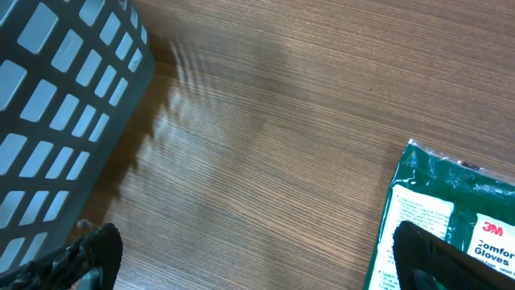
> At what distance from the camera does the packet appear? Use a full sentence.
The camera is separated from the packet by 0.235 m.
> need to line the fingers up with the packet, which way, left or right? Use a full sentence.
From the hand's current position, the packet is to the right.
